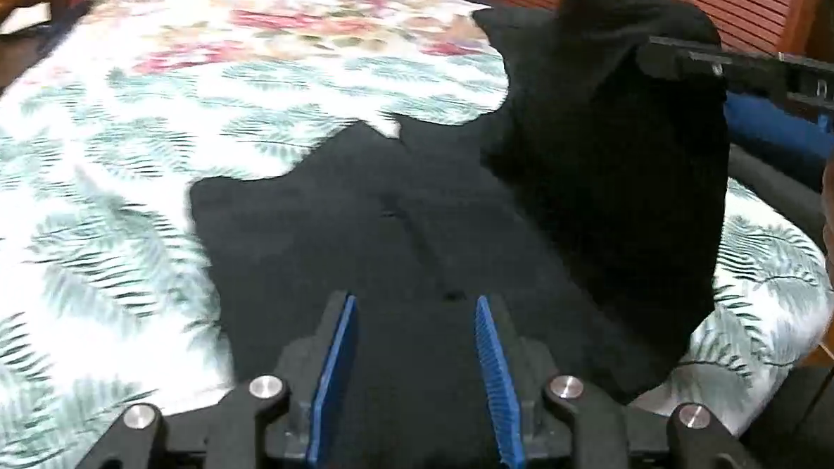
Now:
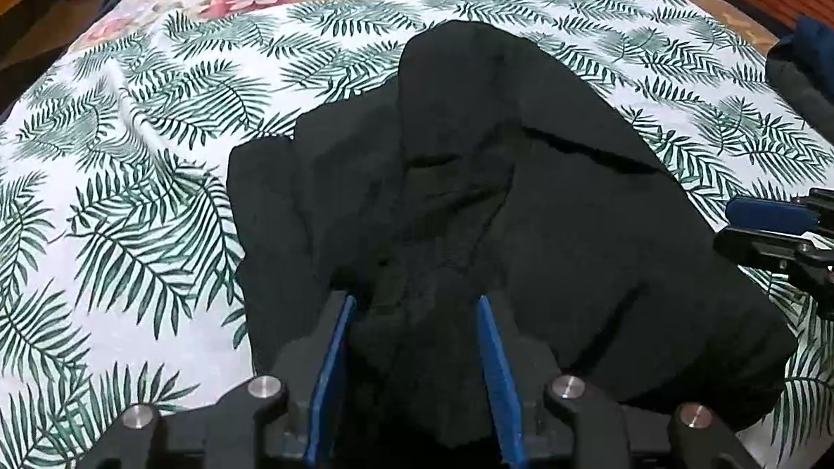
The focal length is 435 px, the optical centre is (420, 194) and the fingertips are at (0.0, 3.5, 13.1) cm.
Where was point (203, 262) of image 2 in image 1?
[157, 285]
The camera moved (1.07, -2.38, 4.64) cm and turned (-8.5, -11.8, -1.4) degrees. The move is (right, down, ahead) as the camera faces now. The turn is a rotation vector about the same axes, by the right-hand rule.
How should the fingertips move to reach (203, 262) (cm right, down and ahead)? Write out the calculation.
Match in image 1: (157, 285)
Lens distortion: too large to triangulate
Depth by eye: about 24.3 cm
Right of the camera: about -13.4 cm
Down from the camera: about 4.2 cm
From the fingertips = (right, down, depth) - fingertips = (-13.4, 4.2, 24.3) - (0.0, 3.5, 13.1) = (-13.4, 0.7, 11.2) cm
Between the fingers? no
